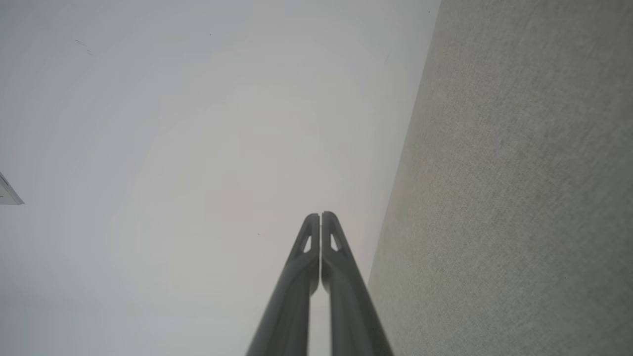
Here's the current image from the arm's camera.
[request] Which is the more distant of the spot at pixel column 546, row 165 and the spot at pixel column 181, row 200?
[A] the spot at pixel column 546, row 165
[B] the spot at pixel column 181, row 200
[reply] [B]
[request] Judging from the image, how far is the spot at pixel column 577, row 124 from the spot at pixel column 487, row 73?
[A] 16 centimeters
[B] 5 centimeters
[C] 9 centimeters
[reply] [C]
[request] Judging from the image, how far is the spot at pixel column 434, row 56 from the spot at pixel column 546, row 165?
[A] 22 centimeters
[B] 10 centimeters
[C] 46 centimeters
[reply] [A]
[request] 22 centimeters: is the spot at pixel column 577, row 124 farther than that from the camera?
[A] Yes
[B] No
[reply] [B]
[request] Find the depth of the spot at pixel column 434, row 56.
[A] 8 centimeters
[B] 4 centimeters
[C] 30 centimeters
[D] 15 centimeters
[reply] [C]
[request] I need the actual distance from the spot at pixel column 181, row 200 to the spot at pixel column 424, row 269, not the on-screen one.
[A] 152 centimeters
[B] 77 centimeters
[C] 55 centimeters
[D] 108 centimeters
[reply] [C]
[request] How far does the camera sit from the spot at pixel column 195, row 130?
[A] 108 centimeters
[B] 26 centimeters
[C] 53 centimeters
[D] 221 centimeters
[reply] [C]
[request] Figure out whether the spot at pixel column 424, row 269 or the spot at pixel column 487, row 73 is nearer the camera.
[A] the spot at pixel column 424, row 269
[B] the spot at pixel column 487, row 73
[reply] [B]
